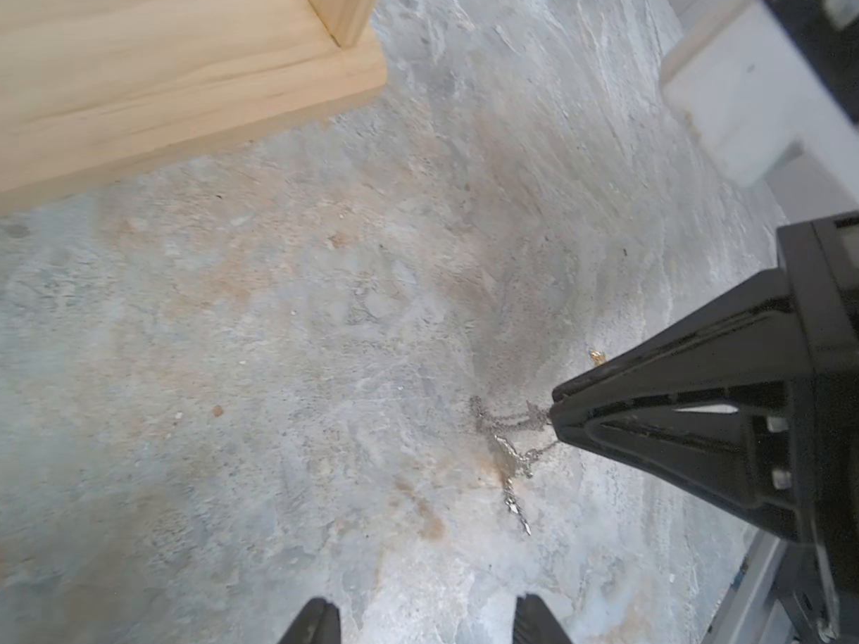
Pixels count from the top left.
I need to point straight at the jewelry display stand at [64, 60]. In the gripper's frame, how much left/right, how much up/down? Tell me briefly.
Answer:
Shift 4.8 inches left and 3.8 inches up.
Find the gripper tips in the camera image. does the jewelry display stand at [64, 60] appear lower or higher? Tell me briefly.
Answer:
The jewelry display stand at [64, 60] is higher in the camera image.
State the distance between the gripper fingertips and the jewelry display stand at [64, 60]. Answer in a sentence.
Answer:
The jewelry display stand at [64, 60] sits 7.8 inches from the gripper's fingertips.
